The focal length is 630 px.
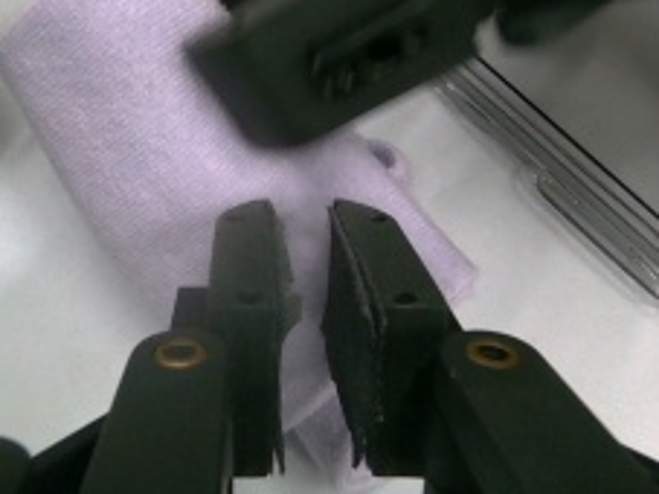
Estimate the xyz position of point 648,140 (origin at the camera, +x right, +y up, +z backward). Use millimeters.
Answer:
(79, 27, -169)

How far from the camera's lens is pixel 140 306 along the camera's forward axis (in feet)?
0.396

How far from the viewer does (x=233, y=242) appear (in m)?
0.082

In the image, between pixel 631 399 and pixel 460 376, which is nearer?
pixel 460 376

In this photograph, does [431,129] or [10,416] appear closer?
[10,416]

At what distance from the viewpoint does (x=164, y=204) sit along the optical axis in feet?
0.295

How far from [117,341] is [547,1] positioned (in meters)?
0.091

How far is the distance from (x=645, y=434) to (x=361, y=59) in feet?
0.353

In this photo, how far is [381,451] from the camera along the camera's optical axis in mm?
76

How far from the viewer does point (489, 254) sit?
149mm

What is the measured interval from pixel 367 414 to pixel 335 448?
47mm

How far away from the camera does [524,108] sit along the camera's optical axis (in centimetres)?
15.8

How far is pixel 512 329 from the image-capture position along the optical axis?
14.5cm

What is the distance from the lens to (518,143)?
0.157 meters

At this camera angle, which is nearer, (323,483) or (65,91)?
(65,91)

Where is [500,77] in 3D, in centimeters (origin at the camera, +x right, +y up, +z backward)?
(4.1, 4.1, -15.7)

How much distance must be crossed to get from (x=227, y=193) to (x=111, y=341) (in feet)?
0.147

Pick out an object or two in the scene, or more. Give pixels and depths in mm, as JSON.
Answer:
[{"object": "lilac cloth", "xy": [126, 97], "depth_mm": 91}]
